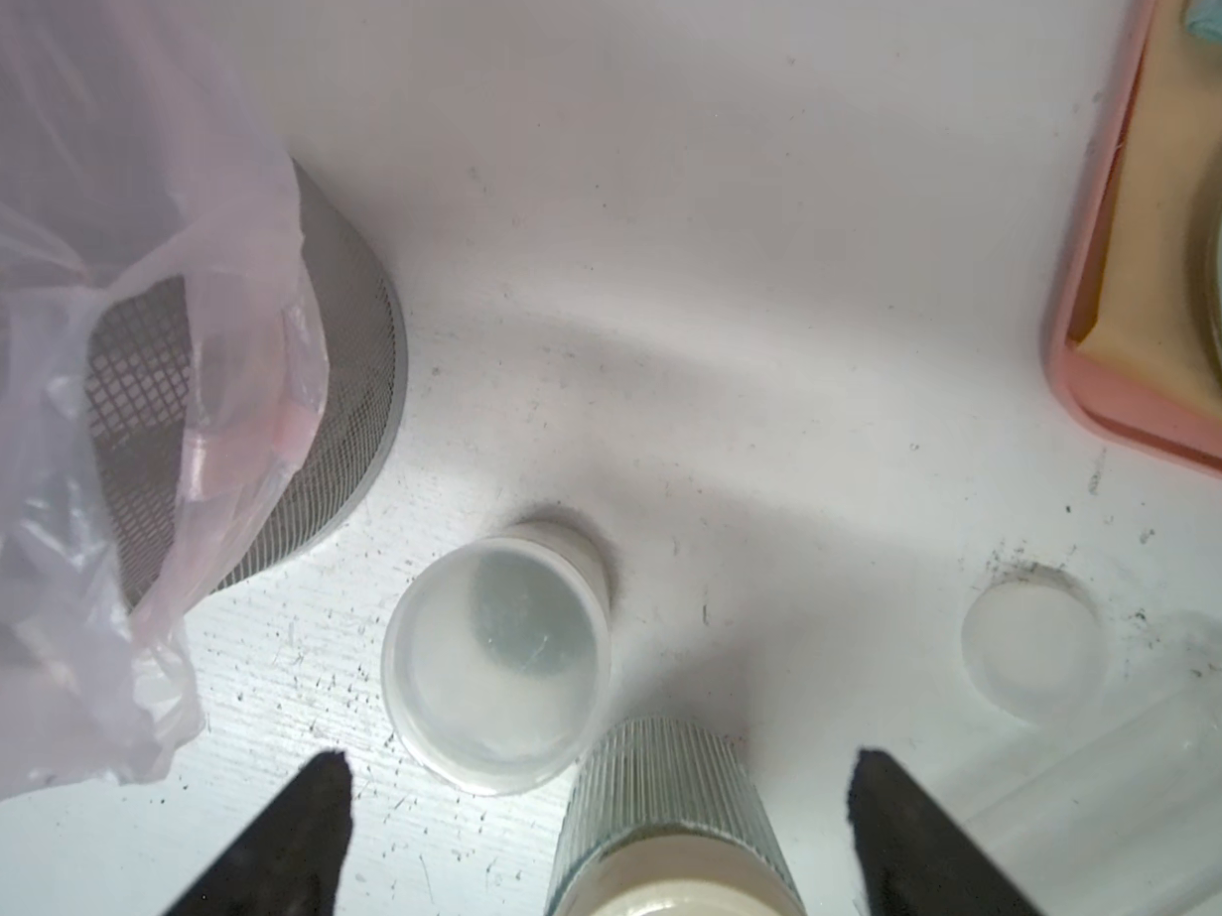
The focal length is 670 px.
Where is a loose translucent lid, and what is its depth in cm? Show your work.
Location: (1031, 658)
Endpoints: (988, 699), (1084, 589)
Apparent span = sqrt((1084 - 988)**2 + (699 - 589)**2) = 146 px
True span ~ 6.4 cm
Distance from the camera = focal length * true span / apparent span = 670 * 6.4 / 146 = 29.4 cm
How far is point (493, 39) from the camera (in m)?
0.343
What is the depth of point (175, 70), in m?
0.114
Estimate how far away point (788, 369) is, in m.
0.320
